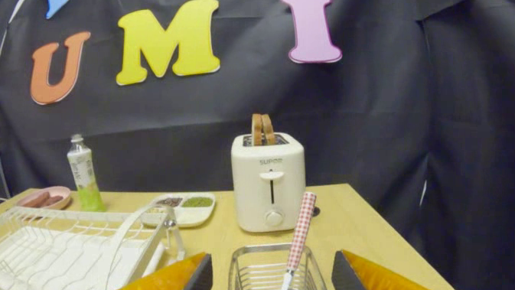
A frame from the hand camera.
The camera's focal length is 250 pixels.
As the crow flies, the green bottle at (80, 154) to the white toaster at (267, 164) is 430 mm.
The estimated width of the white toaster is 114 mm.
